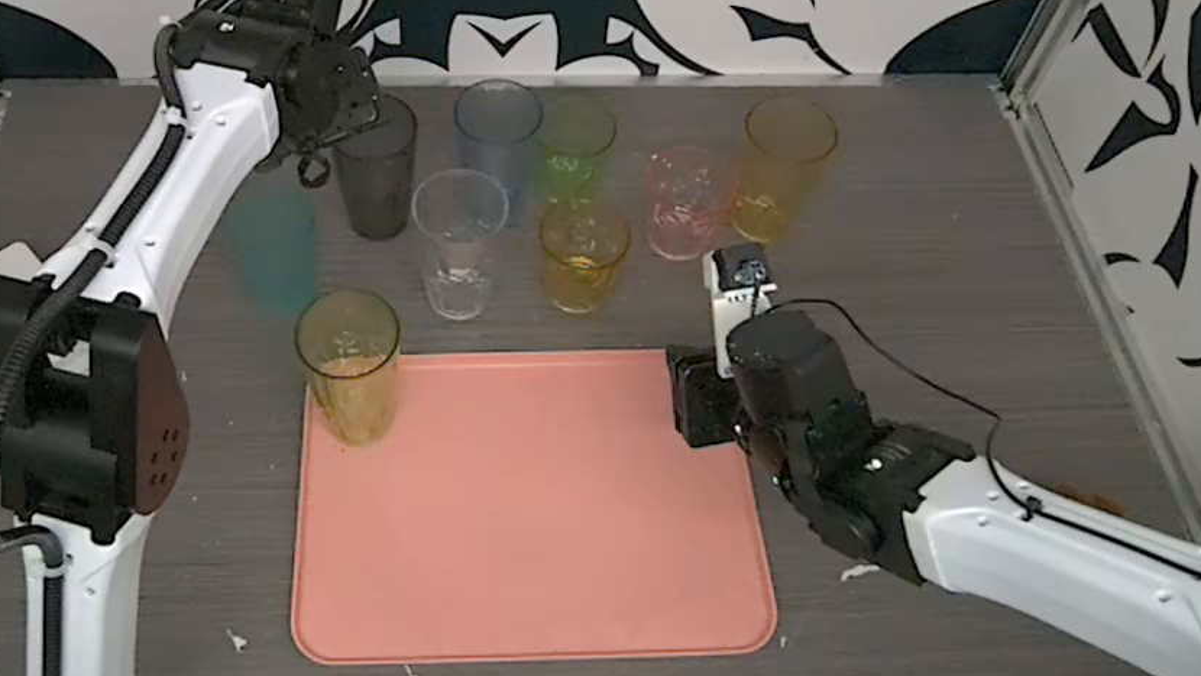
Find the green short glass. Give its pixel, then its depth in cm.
(575, 132), 107.7 cm
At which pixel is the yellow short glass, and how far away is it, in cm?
(585, 242), 105.2 cm
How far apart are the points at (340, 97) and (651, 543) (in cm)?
44.5
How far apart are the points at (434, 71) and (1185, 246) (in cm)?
77.4
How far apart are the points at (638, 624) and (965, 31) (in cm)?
77.6
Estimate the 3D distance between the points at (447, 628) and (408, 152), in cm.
41.3
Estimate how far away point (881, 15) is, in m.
1.23
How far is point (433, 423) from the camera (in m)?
1.02
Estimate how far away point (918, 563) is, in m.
0.61
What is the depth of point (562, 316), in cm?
105.7
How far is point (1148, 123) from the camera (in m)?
1.07
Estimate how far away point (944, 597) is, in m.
0.61
